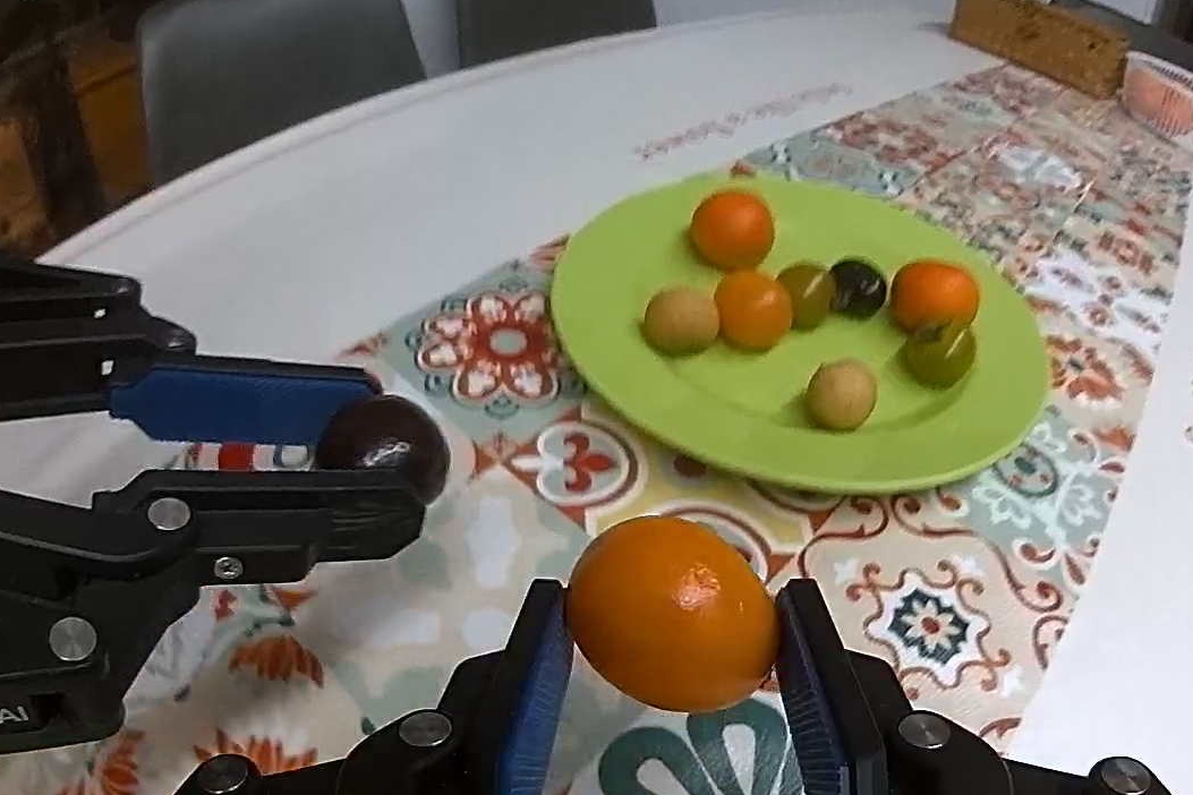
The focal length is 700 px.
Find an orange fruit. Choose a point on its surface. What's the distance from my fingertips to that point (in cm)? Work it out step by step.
Where the fingertips would meet: pixel (679, 601), depth ≈ 12.9 cm
Orange fruit: pixel (672, 613), depth ≈ 10.9 cm
Forward = object depth - fingertip depth = 10.9 - 12.9 = -2.0 cm
Right of the fingertips ≈ -0.1 cm
Down from the fingertips ≈ -0.4 cm
Distance = √(forward² + right² + down²) = √((-2.0)² + (-0.1)² + (-0.4)²) = 2.0 cm
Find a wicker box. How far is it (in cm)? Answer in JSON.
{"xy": [1012, 25], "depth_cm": 78.2}
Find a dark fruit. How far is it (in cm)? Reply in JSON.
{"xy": [394, 434], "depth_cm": 12.4}
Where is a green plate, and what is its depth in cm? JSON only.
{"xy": [722, 403], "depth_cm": 25.3}
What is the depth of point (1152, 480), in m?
0.254
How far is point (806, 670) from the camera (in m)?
0.096
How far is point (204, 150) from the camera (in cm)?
67.3
